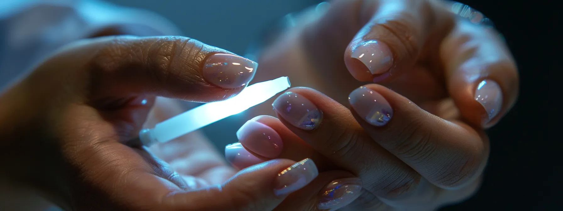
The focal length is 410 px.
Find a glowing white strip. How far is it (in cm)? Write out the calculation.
Position in the image: (213, 111)
Edges: (141, 140), (289, 81)
Size in pixels = sqrt((289 - 141)^2 + (140 - 81)^2) = 159 px
Real size: about 4.5 cm
Distance from the camera = focal length * real size / size in pixels = 410 * 4.5 / 159 = 11.6 cm
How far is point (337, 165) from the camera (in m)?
0.12
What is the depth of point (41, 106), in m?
0.12
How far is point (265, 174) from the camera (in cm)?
10.0
